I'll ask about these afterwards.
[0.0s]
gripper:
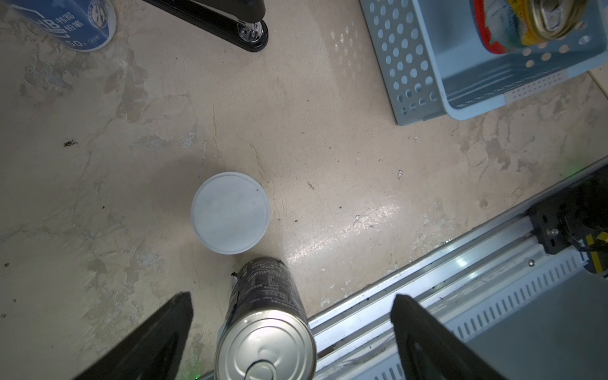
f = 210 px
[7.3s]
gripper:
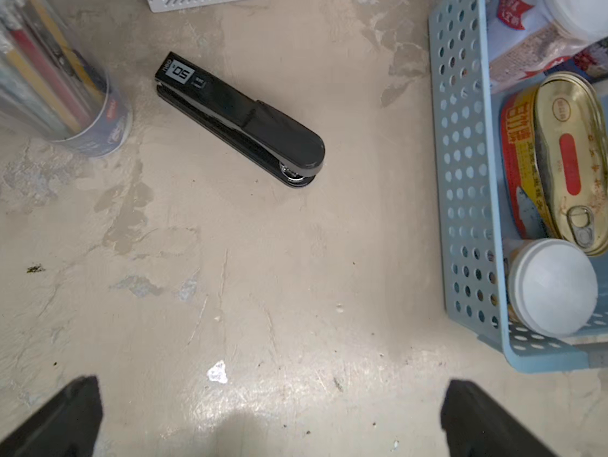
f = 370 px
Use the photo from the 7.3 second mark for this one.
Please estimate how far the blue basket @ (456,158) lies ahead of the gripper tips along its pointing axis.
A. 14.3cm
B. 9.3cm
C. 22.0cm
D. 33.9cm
C.

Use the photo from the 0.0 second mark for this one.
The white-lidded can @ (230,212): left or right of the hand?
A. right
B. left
B.

